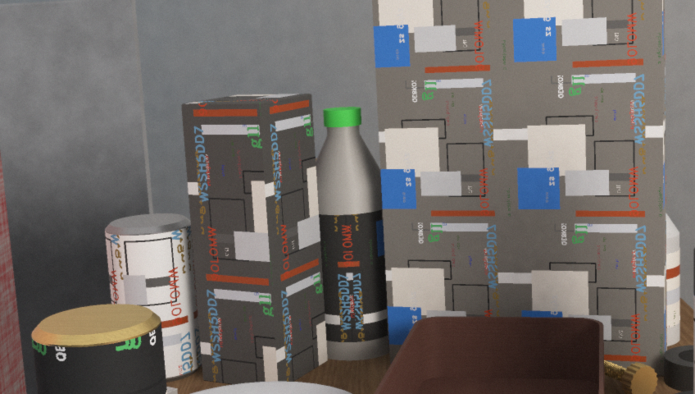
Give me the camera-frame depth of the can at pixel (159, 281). 824 mm
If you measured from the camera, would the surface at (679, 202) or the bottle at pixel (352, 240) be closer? The bottle at pixel (352, 240)
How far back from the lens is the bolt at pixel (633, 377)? 742 mm
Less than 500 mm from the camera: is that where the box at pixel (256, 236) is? No
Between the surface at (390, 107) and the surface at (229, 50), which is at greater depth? The surface at (229, 50)
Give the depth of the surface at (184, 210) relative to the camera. 3666 mm
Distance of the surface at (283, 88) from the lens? 3509 mm
